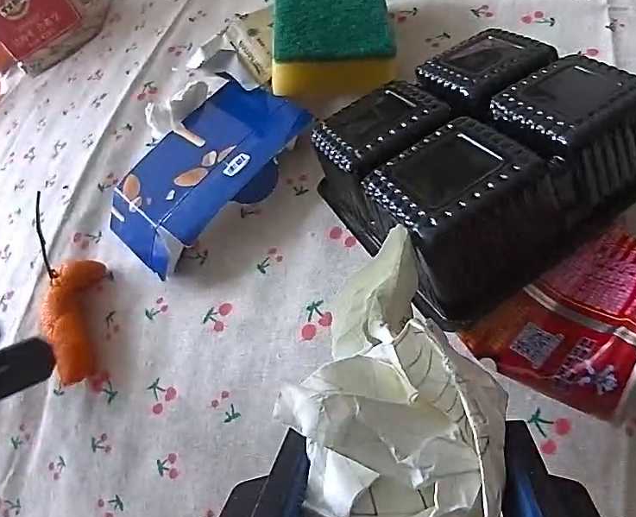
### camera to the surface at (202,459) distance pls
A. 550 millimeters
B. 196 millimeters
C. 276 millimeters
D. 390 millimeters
B

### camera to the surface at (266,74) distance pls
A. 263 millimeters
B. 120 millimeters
A

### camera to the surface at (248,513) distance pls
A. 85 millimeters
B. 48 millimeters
A

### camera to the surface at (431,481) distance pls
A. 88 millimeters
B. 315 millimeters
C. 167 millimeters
A

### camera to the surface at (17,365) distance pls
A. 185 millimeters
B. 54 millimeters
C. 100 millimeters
A

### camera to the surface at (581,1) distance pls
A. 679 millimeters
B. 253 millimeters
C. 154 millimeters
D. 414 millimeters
B

